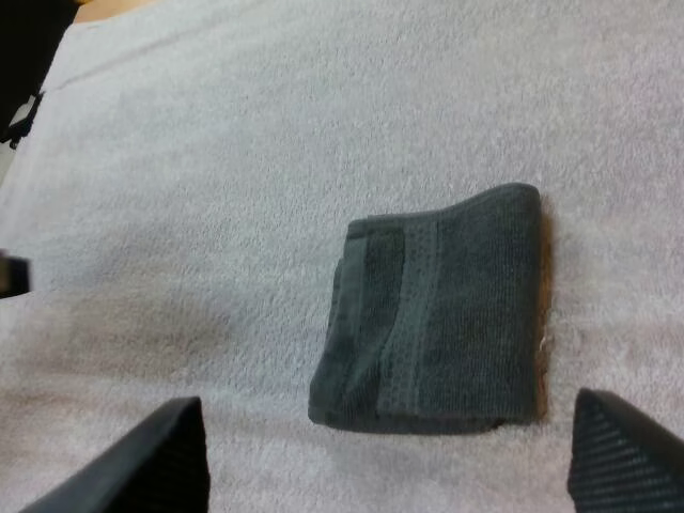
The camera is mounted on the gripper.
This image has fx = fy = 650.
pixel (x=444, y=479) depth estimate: 0.37m.
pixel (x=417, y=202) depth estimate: 0.46m.
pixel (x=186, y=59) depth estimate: 0.70m.
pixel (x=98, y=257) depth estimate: 0.64m.
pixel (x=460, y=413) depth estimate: 0.35m.
